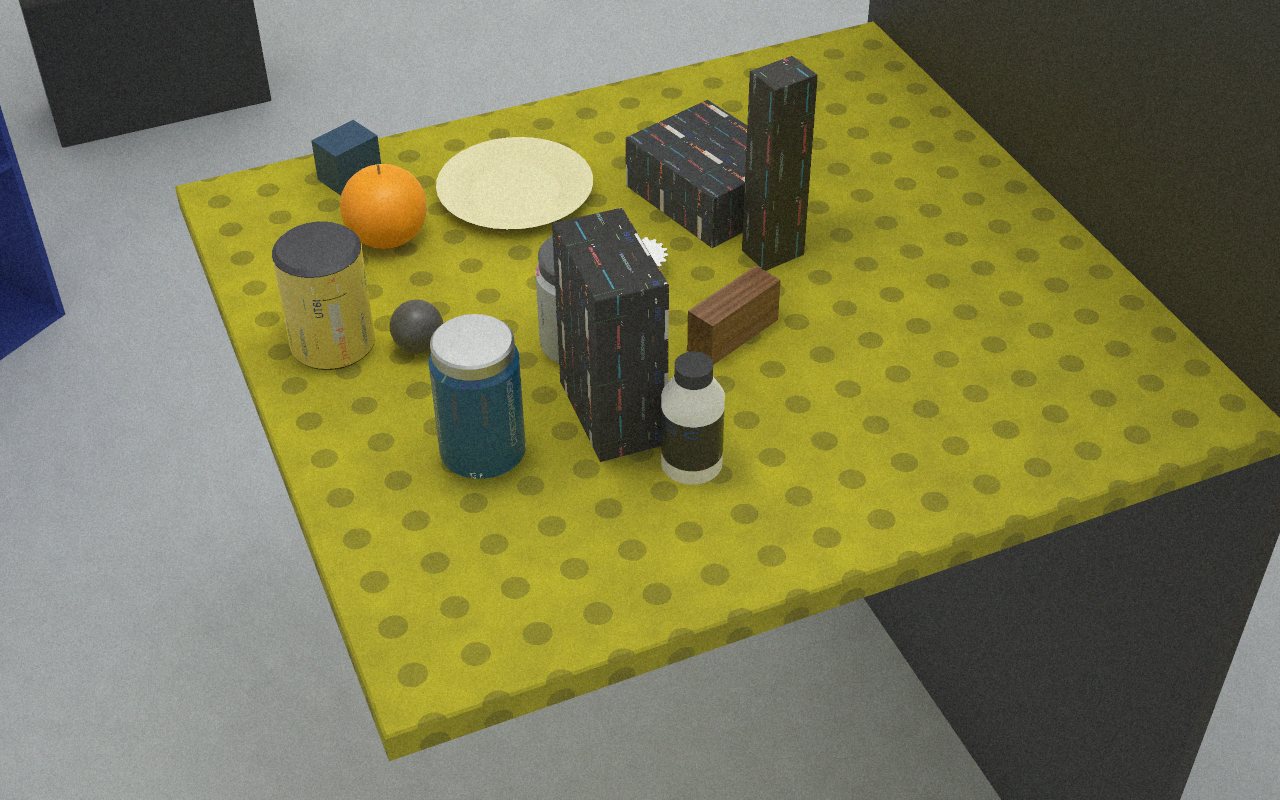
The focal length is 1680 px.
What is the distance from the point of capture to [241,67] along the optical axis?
10.581 feet

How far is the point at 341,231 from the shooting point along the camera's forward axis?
1414mm

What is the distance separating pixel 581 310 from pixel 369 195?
12.71 inches

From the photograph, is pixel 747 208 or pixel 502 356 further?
pixel 747 208

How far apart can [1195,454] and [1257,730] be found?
3.210 ft

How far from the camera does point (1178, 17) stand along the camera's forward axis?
4.526 ft

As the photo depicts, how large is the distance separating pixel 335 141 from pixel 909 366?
0.596m

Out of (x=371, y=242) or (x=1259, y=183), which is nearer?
(x=1259, y=183)

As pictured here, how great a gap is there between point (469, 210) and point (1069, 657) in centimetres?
82.6

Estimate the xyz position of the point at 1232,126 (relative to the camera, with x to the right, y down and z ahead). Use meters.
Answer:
(0.477, -0.220, 1.354)

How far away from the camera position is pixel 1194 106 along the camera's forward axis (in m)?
1.392

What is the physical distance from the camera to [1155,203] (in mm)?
1478

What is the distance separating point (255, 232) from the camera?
5.232ft

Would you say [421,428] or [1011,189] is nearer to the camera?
[421,428]

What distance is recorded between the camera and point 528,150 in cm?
167.2

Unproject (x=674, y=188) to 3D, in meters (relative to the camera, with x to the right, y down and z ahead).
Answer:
(0.032, -0.198, 1.577)

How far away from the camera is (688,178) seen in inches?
61.24
